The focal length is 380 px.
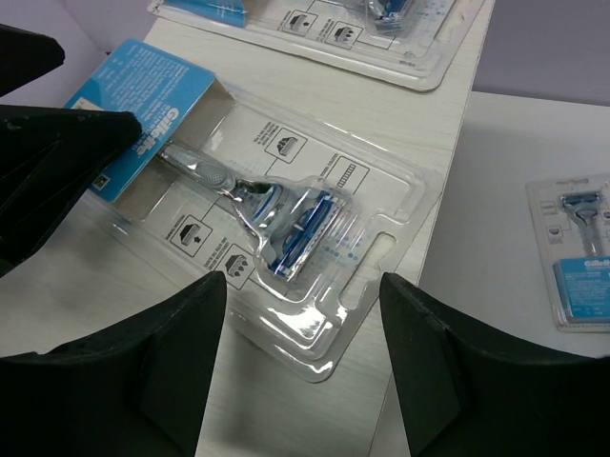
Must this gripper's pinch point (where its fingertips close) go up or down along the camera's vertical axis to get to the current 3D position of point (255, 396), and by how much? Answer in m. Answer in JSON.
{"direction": "down", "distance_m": 0.047}

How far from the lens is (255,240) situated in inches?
6.38

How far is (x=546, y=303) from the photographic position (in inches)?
17.60

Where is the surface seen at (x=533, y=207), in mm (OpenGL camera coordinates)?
(303, 27, -490)

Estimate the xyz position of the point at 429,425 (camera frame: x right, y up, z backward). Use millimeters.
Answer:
(30, -47, -89)

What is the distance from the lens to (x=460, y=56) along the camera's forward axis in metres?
0.185

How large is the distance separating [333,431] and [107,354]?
0.323ft

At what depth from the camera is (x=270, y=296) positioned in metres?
0.160

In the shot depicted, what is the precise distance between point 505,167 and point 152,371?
1.809ft

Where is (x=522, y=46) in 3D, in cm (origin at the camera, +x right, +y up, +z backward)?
(28.5, 23.6, -48.2)

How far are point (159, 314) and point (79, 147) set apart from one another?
0.097m

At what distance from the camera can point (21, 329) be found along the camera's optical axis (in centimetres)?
17.7

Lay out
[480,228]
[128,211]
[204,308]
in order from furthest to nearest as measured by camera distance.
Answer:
[480,228], [128,211], [204,308]

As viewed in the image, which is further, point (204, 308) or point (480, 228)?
point (480, 228)

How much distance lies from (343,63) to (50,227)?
0.518 ft

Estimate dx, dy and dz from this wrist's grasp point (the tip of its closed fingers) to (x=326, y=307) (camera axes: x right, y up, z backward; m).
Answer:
(0.013, -0.014, -0.005)

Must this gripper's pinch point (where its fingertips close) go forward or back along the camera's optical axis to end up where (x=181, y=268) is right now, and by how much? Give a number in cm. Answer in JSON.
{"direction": "forward", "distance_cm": 2.4}

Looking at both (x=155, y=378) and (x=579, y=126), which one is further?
(x=579, y=126)

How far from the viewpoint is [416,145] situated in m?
0.173

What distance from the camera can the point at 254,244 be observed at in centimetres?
16.6

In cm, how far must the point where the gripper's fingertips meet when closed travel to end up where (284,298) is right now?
1.6

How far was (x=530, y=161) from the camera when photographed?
0.515 m

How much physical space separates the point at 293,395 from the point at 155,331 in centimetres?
7.6

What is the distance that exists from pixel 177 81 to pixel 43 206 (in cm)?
8.4

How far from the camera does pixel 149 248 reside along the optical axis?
0.592 feet

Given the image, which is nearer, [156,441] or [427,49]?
[156,441]

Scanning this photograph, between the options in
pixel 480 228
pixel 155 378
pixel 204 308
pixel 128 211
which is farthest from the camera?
pixel 480 228
